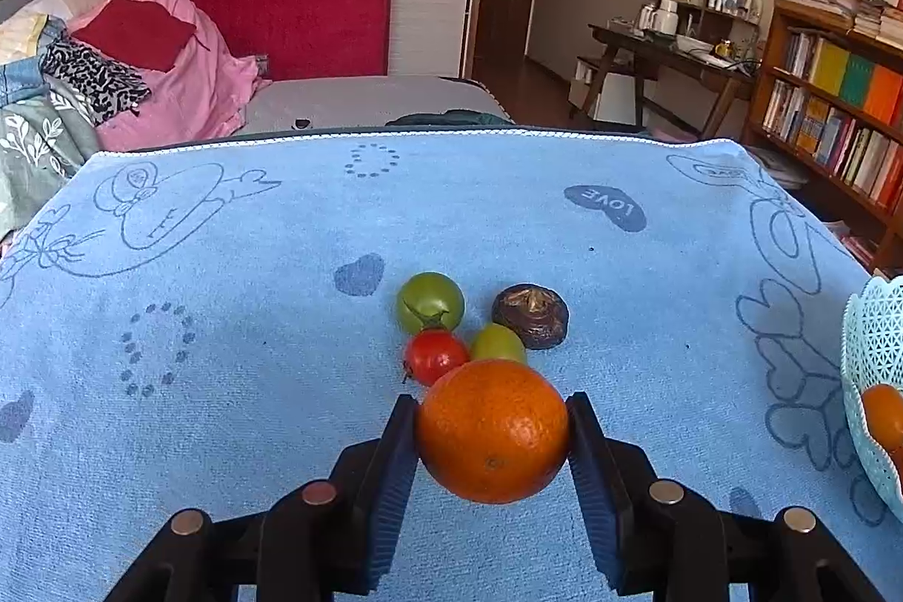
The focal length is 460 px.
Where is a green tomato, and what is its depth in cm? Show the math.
Location: (429, 302)
Endpoints: (396, 305), (464, 299)
Size in the image = sqrt((464 - 396)^2 + (305 - 299)^2) = 68 px
Physical size: about 3.4 cm
Distance = focal length * physical size / size in the image = 460 * 3.4 / 68 = 23.0 cm
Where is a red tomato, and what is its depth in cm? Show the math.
Location: (435, 356)
Endpoints: (407, 371), (457, 338)
Size in the image = sqrt((457 - 407)^2 + (371 - 338)^2) = 60 px
Physical size: about 2.8 cm
Distance = focal length * physical size / size in the image = 460 * 2.8 / 60 = 21.5 cm
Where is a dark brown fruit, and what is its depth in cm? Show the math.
Location: (531, 316)
Endpoints: (503, 290), (564, 338)
Size in the image = sqrt((564 - 503)^2 + (338 - 290)^2) = 78 px
Physical size: about 4.1 cm
Distance = focal length * physical size / size in the image = 460 * 4.1 / 78 = 24.2 cm
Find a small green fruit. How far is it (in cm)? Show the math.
Location: (498, 343)
Endpoints: (472, 342), (523, 344)
Size in the image = sqrt((523 - 472)^2 + (344 - 342)^2) = 51 px
Physical size: about 2.4 cm
Distance = focal length * physical size / size in the image = 460 * 2.4 / 51 = 21.6 cm
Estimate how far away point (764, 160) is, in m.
1.50
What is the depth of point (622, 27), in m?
2.38
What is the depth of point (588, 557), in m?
0.16
